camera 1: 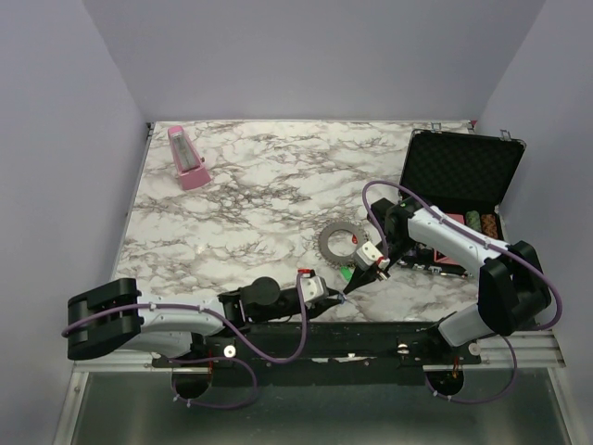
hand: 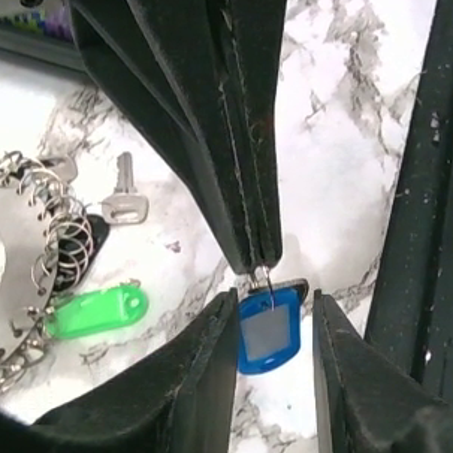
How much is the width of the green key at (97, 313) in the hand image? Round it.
I'd say 2 cm.

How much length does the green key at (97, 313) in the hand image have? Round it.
About 5 cm, I think.

